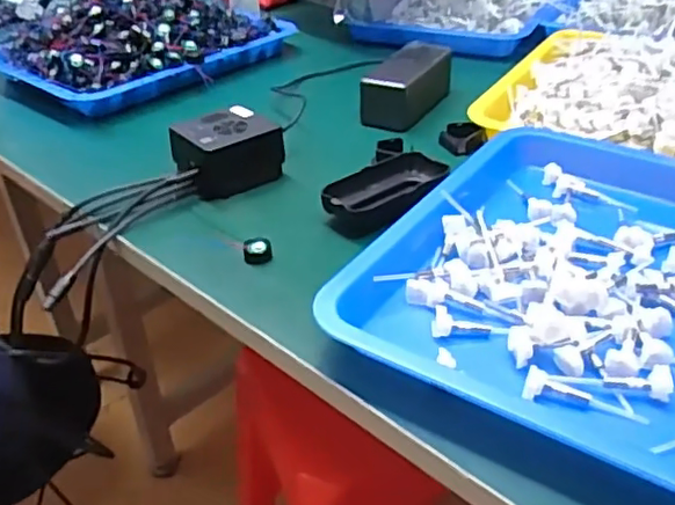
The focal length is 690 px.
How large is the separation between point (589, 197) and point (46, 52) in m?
0.596

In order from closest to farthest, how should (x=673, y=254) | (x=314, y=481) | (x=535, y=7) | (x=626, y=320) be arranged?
(x=626, y=320)
(x=673, y=254)
(x=314, y=481)
(x=535, y=7)

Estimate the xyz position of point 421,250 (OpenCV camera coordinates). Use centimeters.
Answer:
(6.1, -0.1, 50.6)

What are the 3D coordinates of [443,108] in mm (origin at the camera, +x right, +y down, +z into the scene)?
(114, -155, 743)

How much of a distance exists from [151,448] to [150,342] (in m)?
0.220

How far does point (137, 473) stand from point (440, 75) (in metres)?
0.926

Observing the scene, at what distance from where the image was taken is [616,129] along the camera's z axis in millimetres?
609

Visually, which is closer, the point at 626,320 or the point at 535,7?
the point at 626,320

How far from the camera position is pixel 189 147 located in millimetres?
596

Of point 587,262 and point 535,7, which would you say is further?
point 535,7

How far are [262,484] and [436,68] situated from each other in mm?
561

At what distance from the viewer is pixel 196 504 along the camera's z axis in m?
1.271

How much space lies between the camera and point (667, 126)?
602mm

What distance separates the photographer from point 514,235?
0.505 m

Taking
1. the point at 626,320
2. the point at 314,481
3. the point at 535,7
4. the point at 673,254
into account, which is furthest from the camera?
the point at 535,7

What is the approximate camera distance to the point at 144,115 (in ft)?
2.573

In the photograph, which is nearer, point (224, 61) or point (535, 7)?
point (224, 61)

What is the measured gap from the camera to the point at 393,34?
0.870m

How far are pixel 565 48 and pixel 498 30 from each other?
124 millimetres

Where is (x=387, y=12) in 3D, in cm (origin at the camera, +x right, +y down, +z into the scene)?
(6.7, -31.8, 91.5)

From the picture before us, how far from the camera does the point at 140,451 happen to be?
1268 millimetres

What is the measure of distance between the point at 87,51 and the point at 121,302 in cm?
44.1

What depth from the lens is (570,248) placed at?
0.484 m
